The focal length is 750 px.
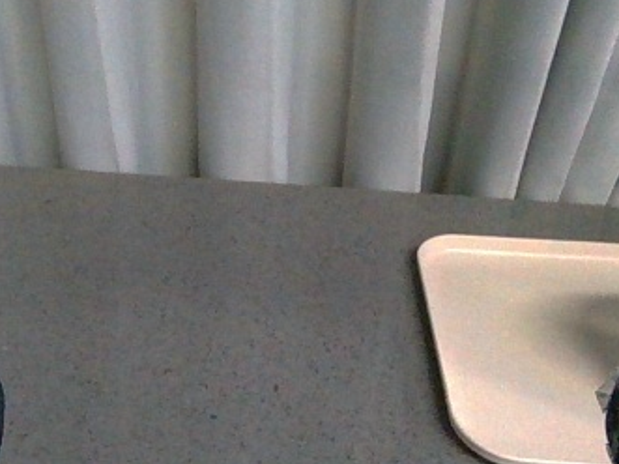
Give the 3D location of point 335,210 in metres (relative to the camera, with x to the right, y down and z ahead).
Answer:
(0.022, -0.018, 0.655)

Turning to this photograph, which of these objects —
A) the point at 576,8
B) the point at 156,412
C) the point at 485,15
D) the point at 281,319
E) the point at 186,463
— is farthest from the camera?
the point at 485,15

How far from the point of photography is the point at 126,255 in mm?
564

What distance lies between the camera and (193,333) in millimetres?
486

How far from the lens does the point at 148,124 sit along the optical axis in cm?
67.8

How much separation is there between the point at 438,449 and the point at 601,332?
17.1 centimetres

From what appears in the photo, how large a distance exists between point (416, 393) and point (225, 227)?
0.232 m

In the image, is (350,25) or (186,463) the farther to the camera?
(350,25)

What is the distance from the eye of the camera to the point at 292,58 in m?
0.635

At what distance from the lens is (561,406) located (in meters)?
0.453

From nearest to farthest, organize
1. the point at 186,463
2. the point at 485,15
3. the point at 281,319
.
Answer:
the point at 186,463 < the point at 281,319 < the point at 485,15

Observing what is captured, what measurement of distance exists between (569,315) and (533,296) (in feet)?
0.092

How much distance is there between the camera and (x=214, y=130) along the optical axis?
2.161ft

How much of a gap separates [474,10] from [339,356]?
0.317 meters

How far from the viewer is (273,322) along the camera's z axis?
0.504 m

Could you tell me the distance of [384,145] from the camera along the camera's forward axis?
26.05 inches

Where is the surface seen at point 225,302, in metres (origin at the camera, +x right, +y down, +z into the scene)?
(-0.059, 0.049, 0.521)

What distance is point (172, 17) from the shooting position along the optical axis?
62.6 centimetres

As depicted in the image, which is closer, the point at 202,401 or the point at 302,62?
the point at 202,401

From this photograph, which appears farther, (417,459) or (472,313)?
(472,313)

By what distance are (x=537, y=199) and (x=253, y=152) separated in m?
0.259

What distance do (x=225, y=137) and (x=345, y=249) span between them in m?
0.153

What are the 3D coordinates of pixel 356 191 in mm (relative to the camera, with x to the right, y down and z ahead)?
(42, -36, 692)
